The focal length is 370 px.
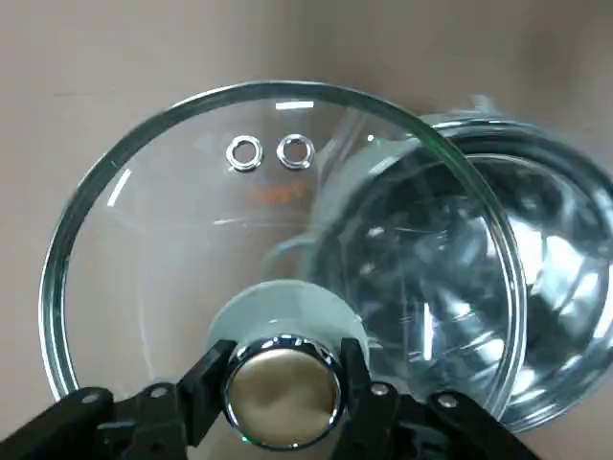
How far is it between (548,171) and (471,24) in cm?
17.1

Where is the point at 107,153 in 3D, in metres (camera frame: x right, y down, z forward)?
(-0.096, -0.039, 0.177)

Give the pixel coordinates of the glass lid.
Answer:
(192, 241)

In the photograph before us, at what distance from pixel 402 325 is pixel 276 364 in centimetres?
15.6

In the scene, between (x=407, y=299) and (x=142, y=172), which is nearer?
(x=407, y=299)

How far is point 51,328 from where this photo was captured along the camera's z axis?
0.597ft

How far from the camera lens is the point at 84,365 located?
33.0 cm

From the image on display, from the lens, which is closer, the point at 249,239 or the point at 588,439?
the point at 249,239

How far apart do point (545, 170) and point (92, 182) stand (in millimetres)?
284

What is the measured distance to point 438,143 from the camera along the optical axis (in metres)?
0.192

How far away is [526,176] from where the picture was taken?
0.269 metres

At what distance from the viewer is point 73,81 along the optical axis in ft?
1.172

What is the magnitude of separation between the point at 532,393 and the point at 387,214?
0.193 m

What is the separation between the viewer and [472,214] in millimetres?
222

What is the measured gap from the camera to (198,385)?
113mm

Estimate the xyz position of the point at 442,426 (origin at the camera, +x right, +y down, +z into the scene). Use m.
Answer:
(0.035, 0.049, 0.095)

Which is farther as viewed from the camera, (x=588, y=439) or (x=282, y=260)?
(x=588, y=439)

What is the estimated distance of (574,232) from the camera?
0.276 meters
